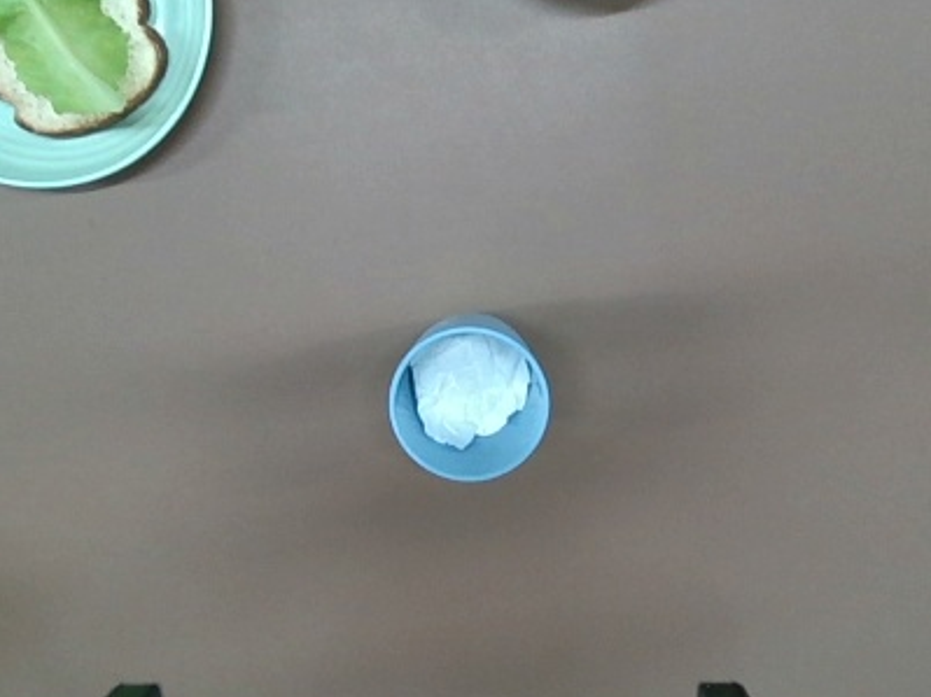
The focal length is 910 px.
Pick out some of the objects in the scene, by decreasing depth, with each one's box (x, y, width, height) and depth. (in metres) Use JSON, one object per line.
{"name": "white crumpled paper", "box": [411, 333, 119, 117], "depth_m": 0.492}
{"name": "blue cup", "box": [390, 315, 161, 168], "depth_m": 0.482}

